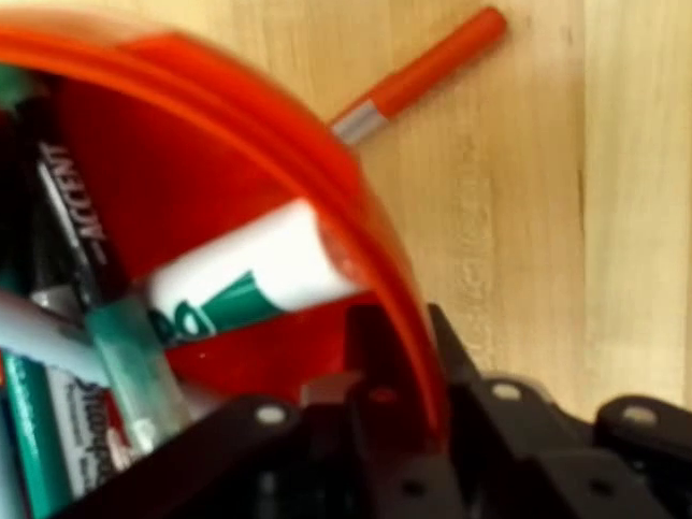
Point (217, 191) closer than 30 centimetres to the lens? True or false?
=> True
Give me the depth of point (616, 90). Measure in centimeters. Just the number.
=> 22.7
Range to point (667, 301)? Measure in centimeters. Just the number.
=> 24.2
Is point (116, 114) out past 10 centimetres from the camera? True or false?
=> True
Which is further into the scene, point (584, 435) or point (657, 277)?
=> point (657, 277)
I'm checking: point (678, 489) further than 5.7 centimetres from the camera? True or false?
=> True
